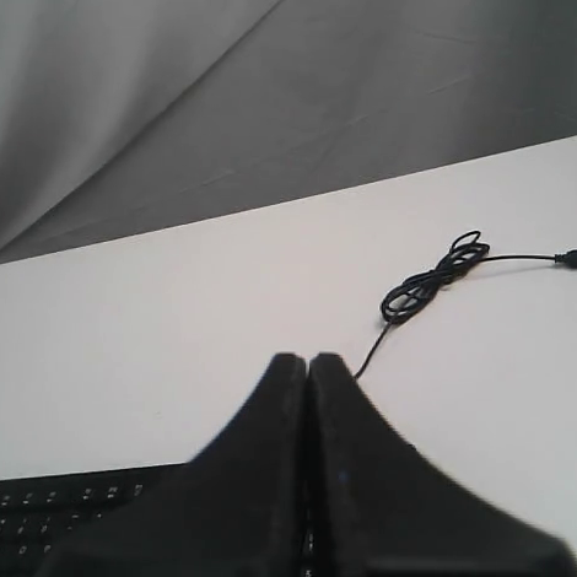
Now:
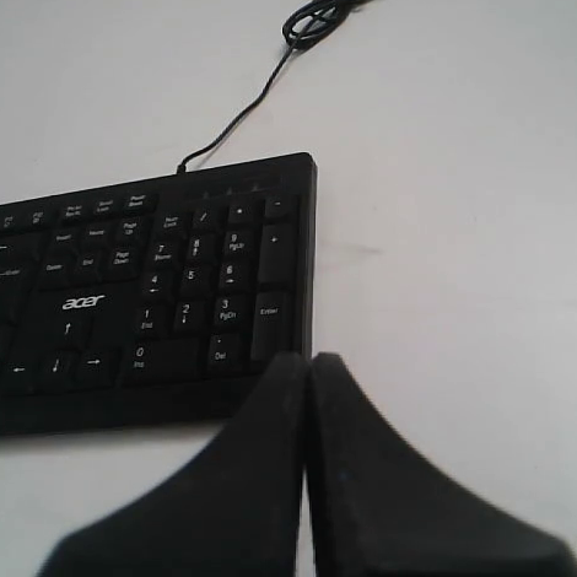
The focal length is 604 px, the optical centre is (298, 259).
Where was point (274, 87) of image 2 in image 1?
[374, 359]
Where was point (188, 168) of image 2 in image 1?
hidden
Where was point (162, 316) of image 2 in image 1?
out of view
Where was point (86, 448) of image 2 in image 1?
out of view
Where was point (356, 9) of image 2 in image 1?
[444, 287]
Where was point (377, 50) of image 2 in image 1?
[467, 332]
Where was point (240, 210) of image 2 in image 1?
hidden
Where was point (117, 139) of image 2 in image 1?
[230, 398]
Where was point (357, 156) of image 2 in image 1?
[456, 443]
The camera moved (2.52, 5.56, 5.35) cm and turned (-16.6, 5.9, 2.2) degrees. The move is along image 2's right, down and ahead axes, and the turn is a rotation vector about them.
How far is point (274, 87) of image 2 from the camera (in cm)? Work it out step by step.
Match in image 1: (374, 359)
Lens distortion: small
With the camera's turn undone = (374, 359) rotated by (16.6, -5.9, -2.2) degrees = (311, 181)
Shift in y = 181 - 87 = 94 px
Pixels from centre = 181 - 259 = -78 px
Depth = (focal length × move down - pixels from centre × move ahead) / shift = (604 × 5.56 - (-78) × 5.35) / 94 = (3358.24 - (-417.3)) / 94 = 3775.54 / 94 = 40.2 cm
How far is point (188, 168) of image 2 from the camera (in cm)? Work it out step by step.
Match in image 1: hidden, so can't triangulate
Estimated depth ≈ 37.8 cm
